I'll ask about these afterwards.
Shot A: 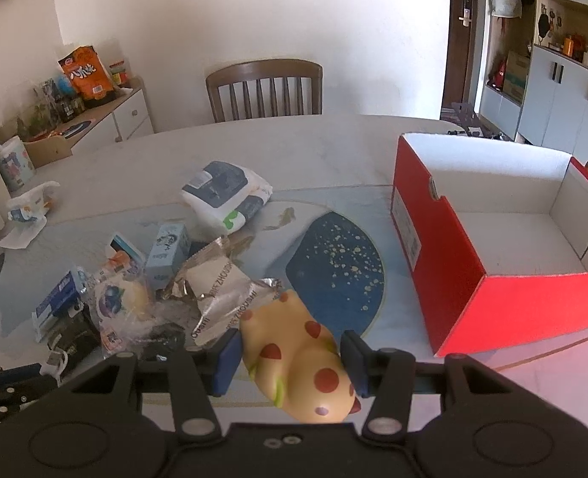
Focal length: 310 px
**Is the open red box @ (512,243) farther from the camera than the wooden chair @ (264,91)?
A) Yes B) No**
B)

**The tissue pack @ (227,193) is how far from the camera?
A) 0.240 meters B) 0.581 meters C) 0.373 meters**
C)

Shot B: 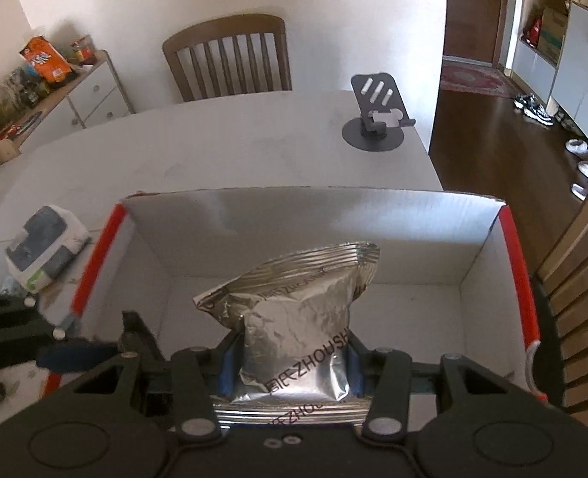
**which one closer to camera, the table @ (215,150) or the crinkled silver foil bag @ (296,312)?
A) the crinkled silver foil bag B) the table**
A)

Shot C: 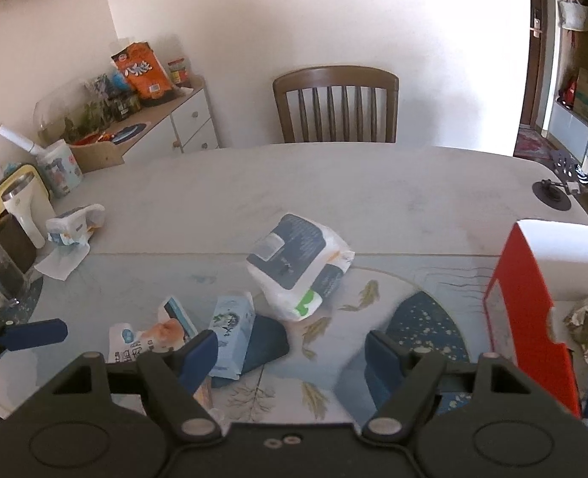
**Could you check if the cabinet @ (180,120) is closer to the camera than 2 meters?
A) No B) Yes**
B)

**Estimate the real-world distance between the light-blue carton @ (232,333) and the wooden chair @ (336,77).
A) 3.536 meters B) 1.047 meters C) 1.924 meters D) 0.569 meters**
B)

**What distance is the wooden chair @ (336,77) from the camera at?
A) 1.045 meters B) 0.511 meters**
A)

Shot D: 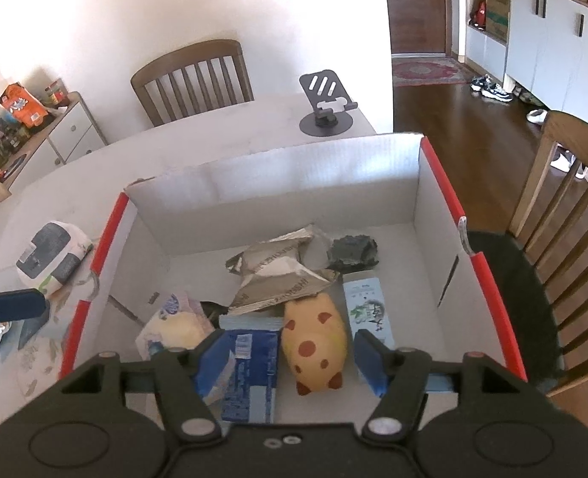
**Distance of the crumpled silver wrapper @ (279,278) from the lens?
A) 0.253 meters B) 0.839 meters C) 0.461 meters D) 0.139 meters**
A)

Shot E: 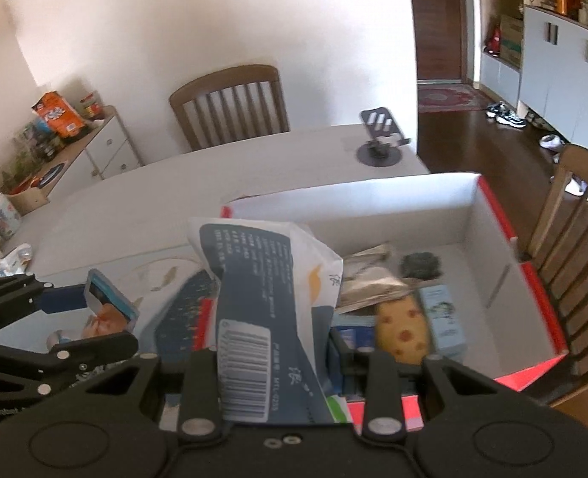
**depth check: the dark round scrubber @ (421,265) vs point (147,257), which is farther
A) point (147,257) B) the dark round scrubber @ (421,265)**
A)

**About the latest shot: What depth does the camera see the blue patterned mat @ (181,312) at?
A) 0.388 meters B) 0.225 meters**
A)

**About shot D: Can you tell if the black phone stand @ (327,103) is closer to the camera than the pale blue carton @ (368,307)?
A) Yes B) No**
B)

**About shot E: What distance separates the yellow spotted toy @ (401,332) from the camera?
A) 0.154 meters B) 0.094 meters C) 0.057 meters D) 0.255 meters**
D)

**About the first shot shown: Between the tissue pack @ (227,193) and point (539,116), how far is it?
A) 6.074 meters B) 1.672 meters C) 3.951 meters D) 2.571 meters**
D)

